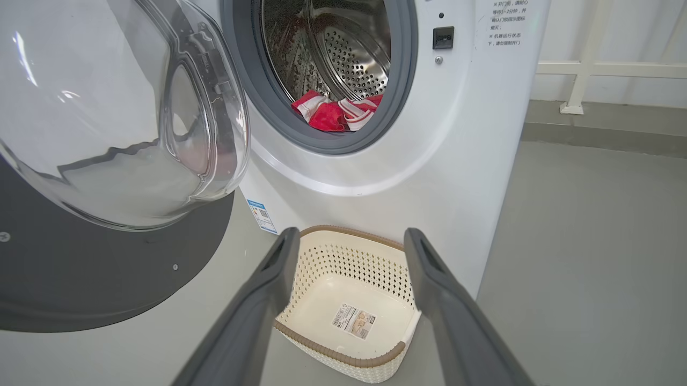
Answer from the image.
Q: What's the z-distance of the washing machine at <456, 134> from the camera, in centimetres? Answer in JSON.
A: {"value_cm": 32.1}
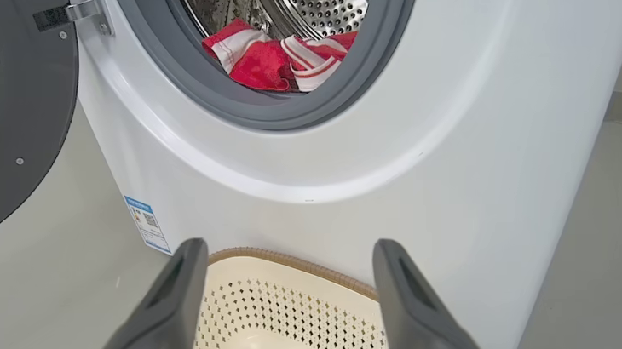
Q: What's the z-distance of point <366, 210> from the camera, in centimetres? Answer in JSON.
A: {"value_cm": 40.7}
